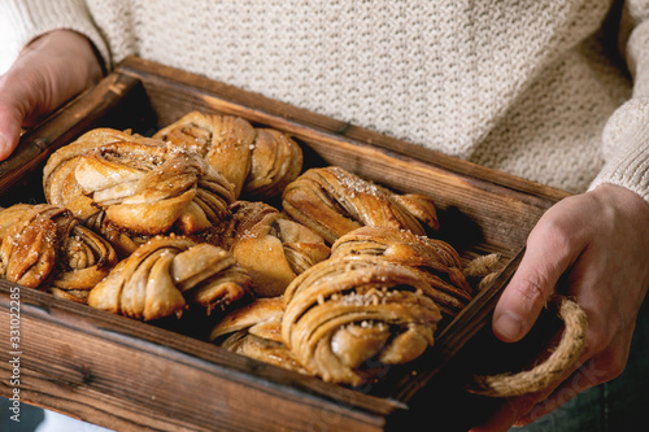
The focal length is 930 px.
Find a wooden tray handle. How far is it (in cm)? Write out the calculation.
Location: (547, 367)
Edges: (488, 396), (587, 321)
Size in the image = sqrt((587 - 488)^2 + (396 - 321)^2) = 124 px
Physical size ≈ 6.7 cm
Depth = focal length * physical size / size in the image = 930 * 6.7 / 124 = 50.2 cm
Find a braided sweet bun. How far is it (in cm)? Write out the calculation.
Location: (170, 280)
Edges: (90, 292), (244, 271)
Size in the image = sqrt((244 - 90)^2 + (292 - 271)^2) = 155 px
Physical size ≈ 8.7 cm
Depth = focal length * physical size / size in the image = 930 * 8.7 / 155 = 52.2 cm
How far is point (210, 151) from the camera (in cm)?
66.1
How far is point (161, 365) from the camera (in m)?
0.493
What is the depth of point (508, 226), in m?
0.676
